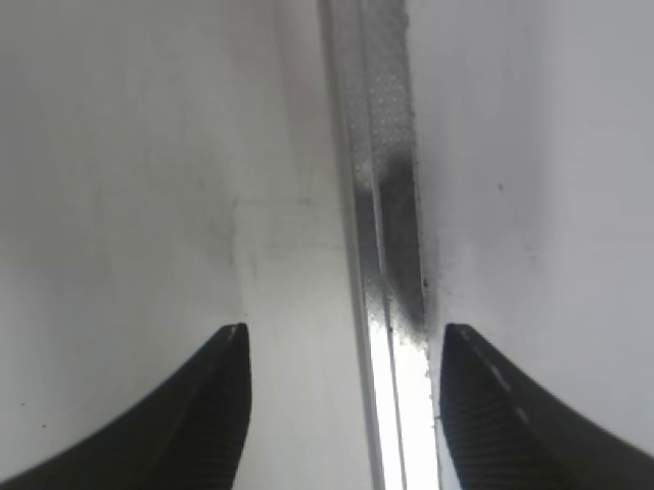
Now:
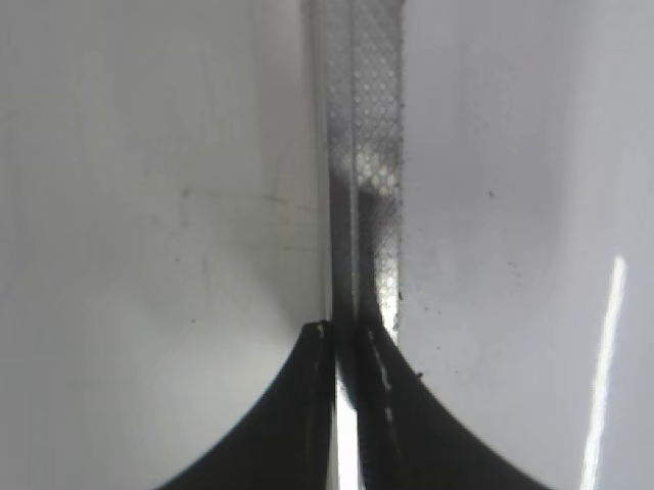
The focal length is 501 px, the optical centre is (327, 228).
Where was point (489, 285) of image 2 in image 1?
[502, 268]
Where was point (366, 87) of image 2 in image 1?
[380, 101]
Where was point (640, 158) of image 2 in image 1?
[628, 150]
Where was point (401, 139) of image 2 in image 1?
[414, 143]
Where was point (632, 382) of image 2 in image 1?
[646, 356]
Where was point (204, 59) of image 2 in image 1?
[252, 93]
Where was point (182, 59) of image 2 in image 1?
[234, 94]
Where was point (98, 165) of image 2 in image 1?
[171, 183]
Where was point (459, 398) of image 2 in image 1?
hidden
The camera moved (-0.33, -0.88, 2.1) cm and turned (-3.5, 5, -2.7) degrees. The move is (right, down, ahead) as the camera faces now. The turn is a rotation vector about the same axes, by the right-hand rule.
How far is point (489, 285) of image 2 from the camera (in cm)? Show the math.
In image 1: (502, 268)
Lens distortion: small
Without the rotation = (502, 268) rotated by (3.5, -5, 2.7) degrees = (452, 244)
Shift in y = 244 − 285 = -41 px
Pixels from centre = 244 − 228 = 16 px
Depth = (focal length × move down − pixels from centre × move ahead) / shift = (501 × (-0.88) − 16 × 2.1) / (-41) = (-440.88 − 33.6) / (-41) = -474.48 / (-41) = 11.6 cm
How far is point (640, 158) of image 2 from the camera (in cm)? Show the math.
In image 1: (628, 150)
Lens distortion: small
Without the rotation = (628, 150) rotated by (3.5, -5, 2.7) degrees = (578, 136)
Shift in x = 578 − 640 = -62 px
Pixels from centre = 578 − 327 = 251 px
Depth = (focal length × move right − pixels from centre × move ahead) / shift = (501 × (-0.33) − 251 × 2.1) / (-62) = (-165.33 − 527.1) / (-62) = -692.43 / (-62) = 11.2 cm
